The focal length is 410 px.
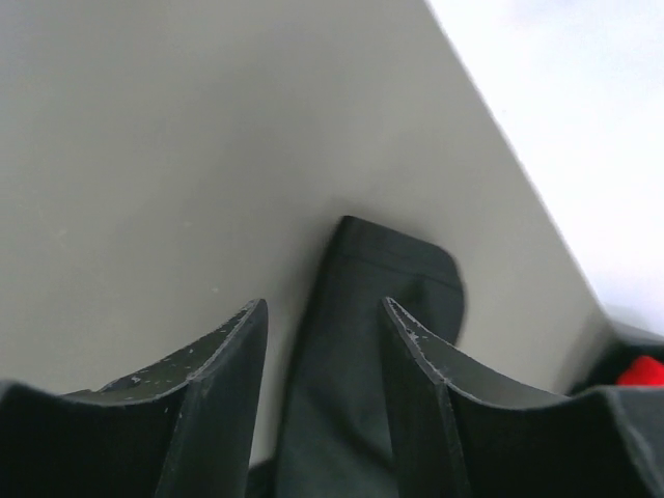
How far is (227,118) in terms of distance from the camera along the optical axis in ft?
0.513

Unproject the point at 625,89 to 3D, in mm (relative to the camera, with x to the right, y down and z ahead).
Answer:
(122, -68, 167)

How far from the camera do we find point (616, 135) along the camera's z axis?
0.608 ft

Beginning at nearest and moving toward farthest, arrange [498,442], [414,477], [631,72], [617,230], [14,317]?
[498,442]
[414,477]
[14,317]
[631,72]
[617,230]

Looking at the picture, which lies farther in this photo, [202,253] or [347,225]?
[347,225]

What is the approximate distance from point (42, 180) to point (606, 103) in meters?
0.225

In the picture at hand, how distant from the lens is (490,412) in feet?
0.159

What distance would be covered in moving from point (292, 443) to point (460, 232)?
0.135 m

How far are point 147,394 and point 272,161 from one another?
0.118m

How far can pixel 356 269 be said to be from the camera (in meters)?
0.184

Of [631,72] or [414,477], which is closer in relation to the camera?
[414,477]

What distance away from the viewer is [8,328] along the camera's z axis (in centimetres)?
13.4

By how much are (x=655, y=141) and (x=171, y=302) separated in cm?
21.6

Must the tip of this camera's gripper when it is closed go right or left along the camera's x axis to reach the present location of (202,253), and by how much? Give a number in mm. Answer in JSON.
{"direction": "left", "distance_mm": 47}

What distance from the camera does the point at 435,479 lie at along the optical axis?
7.3cm

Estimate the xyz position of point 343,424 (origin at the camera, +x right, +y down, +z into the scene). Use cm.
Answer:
(0.6, 7.9, 18.6)

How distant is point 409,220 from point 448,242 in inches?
1.16

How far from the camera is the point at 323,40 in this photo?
169mm

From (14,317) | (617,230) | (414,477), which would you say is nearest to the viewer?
(414,477)

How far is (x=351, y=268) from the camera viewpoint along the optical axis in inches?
7.21

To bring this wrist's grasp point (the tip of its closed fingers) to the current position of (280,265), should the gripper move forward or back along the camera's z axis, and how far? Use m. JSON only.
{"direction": "forward", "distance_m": 0.026}

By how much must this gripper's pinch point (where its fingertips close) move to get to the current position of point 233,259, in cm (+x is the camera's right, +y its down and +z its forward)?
(-3.6, -1.7, 1.7)

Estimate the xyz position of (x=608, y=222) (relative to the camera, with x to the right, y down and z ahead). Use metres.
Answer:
(0.158, -0.017, 0.229)

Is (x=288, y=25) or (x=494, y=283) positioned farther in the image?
(x=494, y=283)

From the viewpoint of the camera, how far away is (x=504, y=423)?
45 mm

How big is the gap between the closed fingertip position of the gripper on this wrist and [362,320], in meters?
0.043

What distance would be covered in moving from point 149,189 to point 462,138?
153 mm
